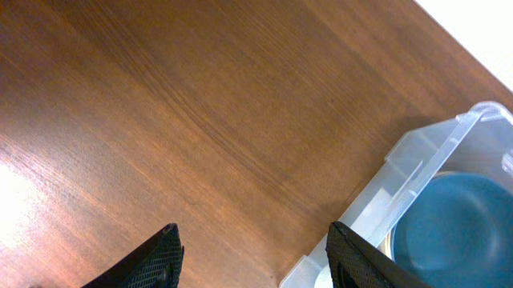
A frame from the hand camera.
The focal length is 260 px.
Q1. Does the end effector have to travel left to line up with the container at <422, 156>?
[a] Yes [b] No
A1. [b] No

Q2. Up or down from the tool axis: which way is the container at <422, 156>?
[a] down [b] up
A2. [a] down

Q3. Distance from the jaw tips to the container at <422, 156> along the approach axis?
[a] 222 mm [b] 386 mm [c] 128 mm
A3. [a] 222 mm

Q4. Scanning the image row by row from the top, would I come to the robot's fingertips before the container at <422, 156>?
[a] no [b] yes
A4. [a] no

